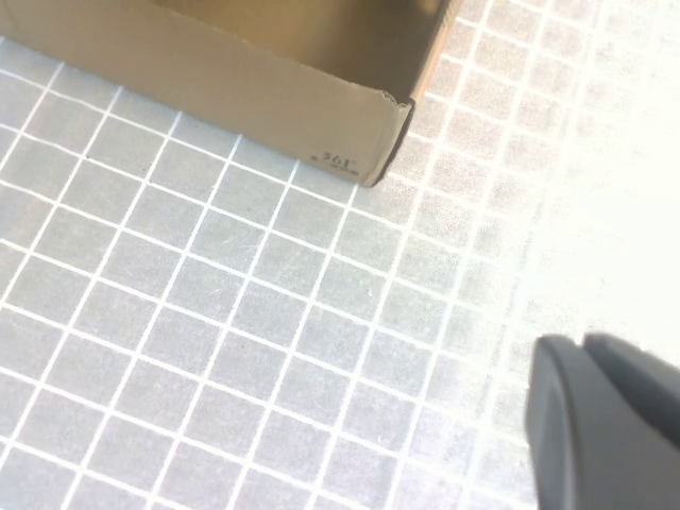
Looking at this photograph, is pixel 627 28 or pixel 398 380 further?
pixel 627 28

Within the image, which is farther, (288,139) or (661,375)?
(288,139)

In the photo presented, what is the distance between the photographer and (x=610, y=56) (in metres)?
0.551

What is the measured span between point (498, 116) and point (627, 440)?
48.9 cm

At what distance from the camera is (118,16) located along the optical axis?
0.395 m

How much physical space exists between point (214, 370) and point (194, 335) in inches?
1.09

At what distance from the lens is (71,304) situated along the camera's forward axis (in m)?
0.438

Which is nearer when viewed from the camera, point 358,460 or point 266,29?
point 358,460

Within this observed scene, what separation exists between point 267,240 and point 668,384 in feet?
1.282

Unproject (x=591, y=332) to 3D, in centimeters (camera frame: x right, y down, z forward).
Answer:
(19.2, 5.1, 47.6)

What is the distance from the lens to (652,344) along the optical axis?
47.9cm

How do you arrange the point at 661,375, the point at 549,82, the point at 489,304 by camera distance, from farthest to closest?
the point at 549,82, the point at 489,304, the point at 661,375

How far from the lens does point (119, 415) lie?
42.1 cm

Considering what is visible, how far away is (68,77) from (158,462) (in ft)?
0.958

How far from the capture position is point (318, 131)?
431 millimetres

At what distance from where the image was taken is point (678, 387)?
3.52 inches

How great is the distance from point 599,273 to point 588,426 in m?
0.456

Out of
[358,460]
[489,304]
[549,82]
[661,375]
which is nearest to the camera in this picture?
[661,375]

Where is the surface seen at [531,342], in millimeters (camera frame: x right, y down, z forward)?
(146, 58, 468)

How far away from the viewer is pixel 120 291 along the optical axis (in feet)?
1.459

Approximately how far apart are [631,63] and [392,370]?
341mm

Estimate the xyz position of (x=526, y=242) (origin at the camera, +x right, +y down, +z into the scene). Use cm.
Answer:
(15.0, -1.5, 49.1)

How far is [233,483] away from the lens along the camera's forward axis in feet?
1.367
